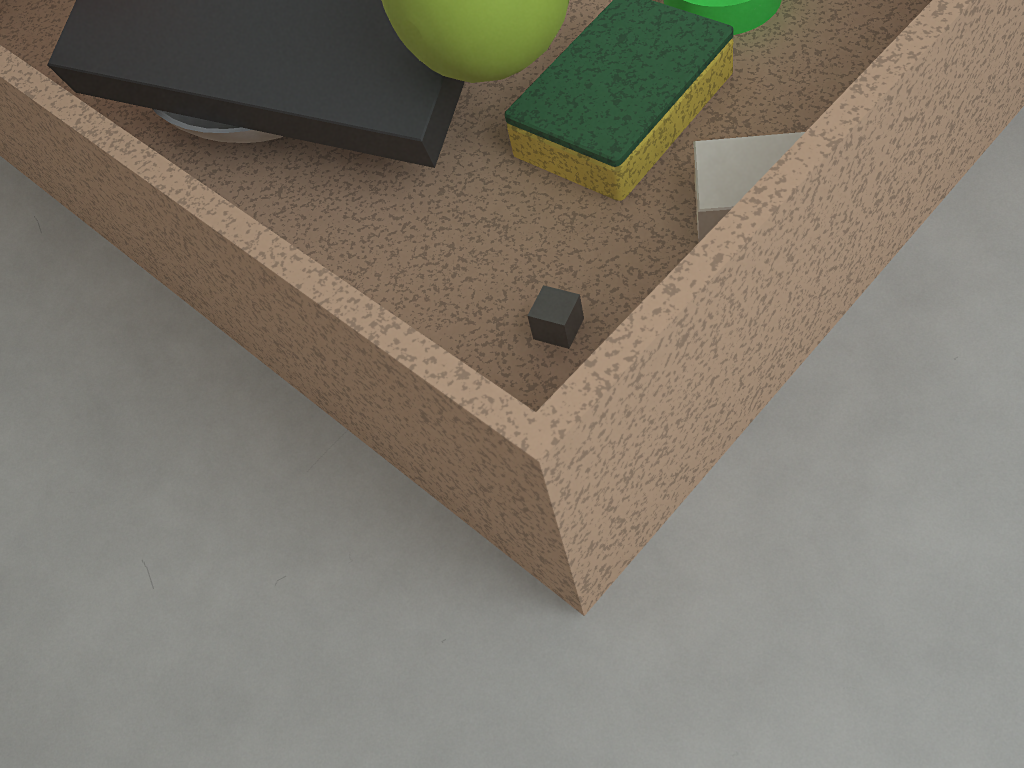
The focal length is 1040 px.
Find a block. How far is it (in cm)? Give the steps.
Location: (556, 316)
Edge pixels: (548, 342), (562, 290)
Span in pixels = sqrt((562 - 548)^2 + (342 - 290)^2) = 54 px
Real span: about 2.4 cm
Distance = focal length * real span / span in pixels = 1040 * 2.4 / 54 = 46.2 cm
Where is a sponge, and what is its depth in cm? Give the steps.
Location: (620, 94)
Edge pixels: (550, 171), (687, 12)
Span in pixels = sqrt((687 - 550)^2 + (171 - 12)^2) = 210 px
Real span: about 10.8 cm
Distance = focal length * real span / span in pixels = 1040 * 10.8 / 210 = 53.5 cm
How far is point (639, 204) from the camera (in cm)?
49.8
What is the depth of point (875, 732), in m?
0.353
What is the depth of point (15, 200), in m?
0.580
